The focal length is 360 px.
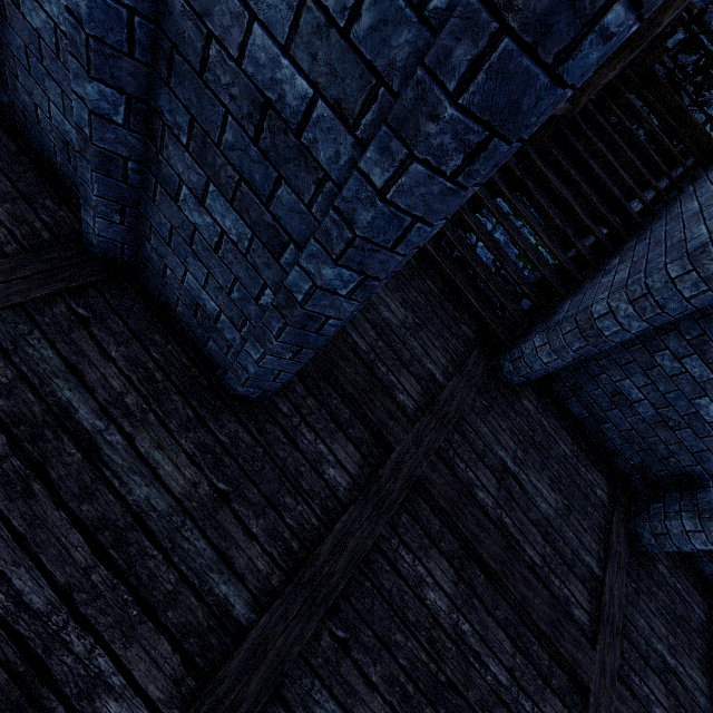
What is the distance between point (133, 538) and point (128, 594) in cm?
29

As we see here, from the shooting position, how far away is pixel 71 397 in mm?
2348

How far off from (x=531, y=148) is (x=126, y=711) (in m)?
7.48

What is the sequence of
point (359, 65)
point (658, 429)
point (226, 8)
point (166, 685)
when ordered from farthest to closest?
point (658, 429), point (166, 685), point (226, 8), point (359, 65)

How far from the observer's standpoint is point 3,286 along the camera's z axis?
2389mm

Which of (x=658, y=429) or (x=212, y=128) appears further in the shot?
(x=658, y=429)

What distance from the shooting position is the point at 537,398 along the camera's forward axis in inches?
208

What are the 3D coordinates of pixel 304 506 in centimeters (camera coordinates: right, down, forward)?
(-41, 119, 283)

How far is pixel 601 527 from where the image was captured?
4723 mm

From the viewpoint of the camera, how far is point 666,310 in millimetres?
3551

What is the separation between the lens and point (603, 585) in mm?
4234

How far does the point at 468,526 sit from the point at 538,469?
1613 millimetres

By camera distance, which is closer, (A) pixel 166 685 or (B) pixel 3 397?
(A) pixel 166 685

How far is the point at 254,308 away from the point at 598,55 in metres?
1.82

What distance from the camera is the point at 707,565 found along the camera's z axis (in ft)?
17.6

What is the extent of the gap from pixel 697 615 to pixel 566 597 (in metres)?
2.95

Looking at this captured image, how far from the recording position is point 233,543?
246 centimetres

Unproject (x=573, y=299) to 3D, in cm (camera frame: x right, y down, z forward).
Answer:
(301, -80, 496)

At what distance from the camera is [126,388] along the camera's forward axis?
2.54m

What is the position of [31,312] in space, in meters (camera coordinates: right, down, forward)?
(-2.22, -0.30, 2.44)

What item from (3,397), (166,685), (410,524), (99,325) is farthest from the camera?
(410,524)

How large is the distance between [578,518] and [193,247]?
5289 millimetres

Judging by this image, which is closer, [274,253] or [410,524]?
[274,253]
